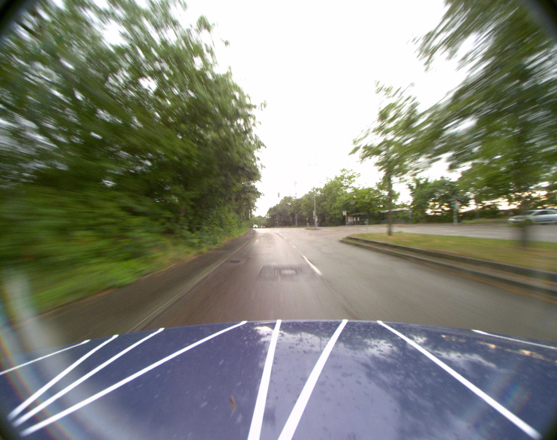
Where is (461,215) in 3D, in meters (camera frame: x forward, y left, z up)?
(29.71, -27.65, 0.99)

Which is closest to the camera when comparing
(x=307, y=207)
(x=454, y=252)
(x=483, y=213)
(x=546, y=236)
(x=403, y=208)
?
(x=454, y=252)

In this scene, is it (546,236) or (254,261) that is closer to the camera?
(254,261)

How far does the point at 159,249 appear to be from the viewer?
638 centimetres

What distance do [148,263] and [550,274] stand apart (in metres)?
10.2

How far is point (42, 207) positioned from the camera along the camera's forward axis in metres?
4.31

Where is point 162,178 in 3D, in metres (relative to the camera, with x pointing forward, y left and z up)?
(7.66, 4.58, 1.72)

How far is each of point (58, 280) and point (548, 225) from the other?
34.4m

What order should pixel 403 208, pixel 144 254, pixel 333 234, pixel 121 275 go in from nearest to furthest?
pixel 121 275, pixel 144 254, pixel 333 234, pixel 403 208

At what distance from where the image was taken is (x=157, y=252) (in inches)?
249

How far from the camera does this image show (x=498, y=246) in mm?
7967

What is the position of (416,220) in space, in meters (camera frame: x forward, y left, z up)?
(33.15, -23.19, 0.19)

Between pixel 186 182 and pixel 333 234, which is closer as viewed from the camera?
pixel 186 182

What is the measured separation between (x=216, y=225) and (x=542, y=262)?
1598cm

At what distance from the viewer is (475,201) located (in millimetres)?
29949

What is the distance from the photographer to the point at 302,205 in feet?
212

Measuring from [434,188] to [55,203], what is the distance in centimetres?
4085

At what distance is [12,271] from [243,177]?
7.55 m

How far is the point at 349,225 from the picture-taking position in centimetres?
4780

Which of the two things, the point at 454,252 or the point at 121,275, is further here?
the point at 454,252

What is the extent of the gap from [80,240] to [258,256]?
6.35m

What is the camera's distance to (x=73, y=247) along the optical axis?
4560mm

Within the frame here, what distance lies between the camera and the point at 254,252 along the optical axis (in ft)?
35.8
